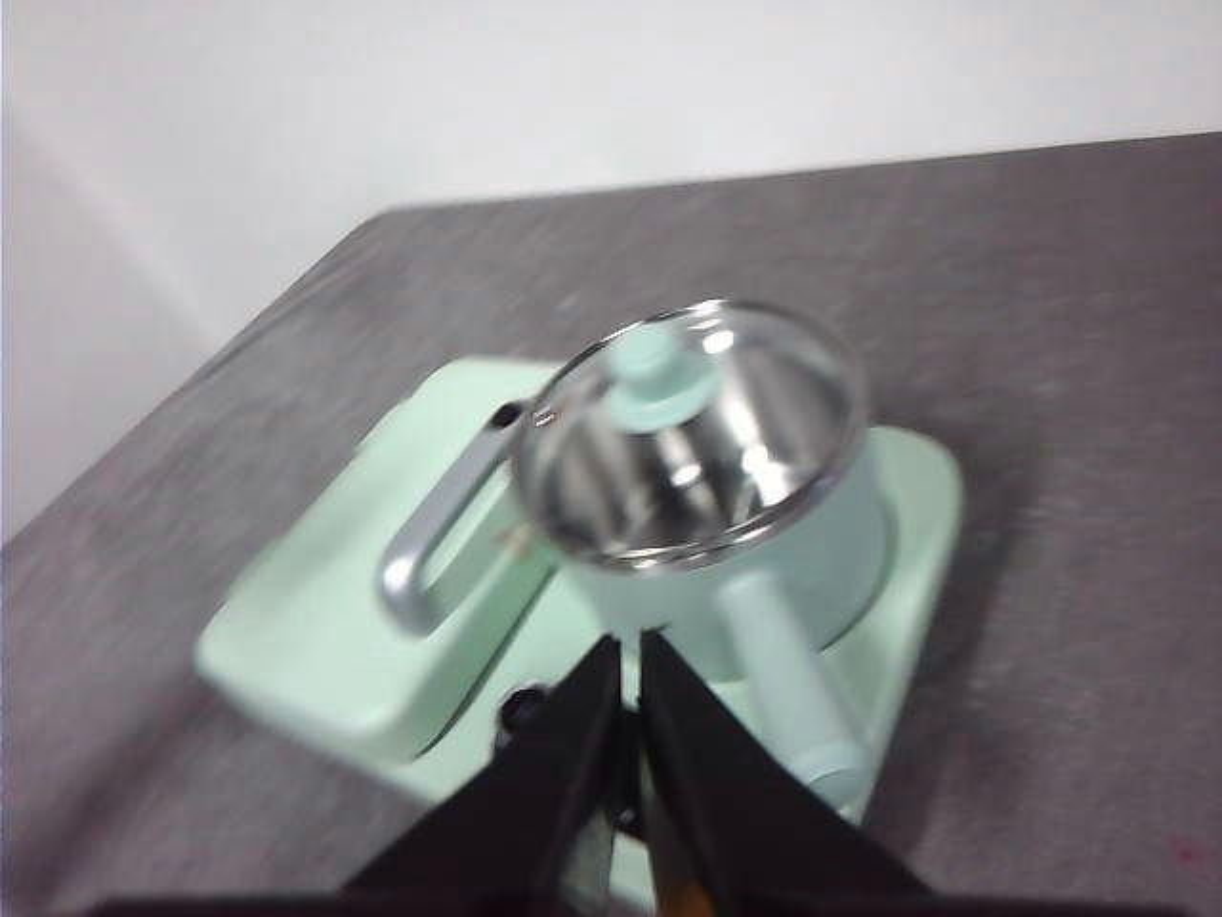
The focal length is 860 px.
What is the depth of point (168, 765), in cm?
53.2
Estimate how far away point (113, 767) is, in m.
0.548
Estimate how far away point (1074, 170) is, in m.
0.642
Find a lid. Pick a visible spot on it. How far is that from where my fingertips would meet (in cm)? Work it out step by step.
Where the fingertips would meet: pixel (633, 662), depth ~ 12.3 cm
Lid: pixel (736, 430), depth ~ 38.5 cm
Forward = object depth - fingertip depth = 38.5 - 12.3 = 26.2 cm
Right of the fingertips ~ 4.8 cm
Down from the fingertips ~ -4.1 cm
Total distance = sqrt(forward**2 + right**2 + down**2) = sqrt(26.2**2 + 4.8**2 + (-4.1)**2) = 26.9 cm
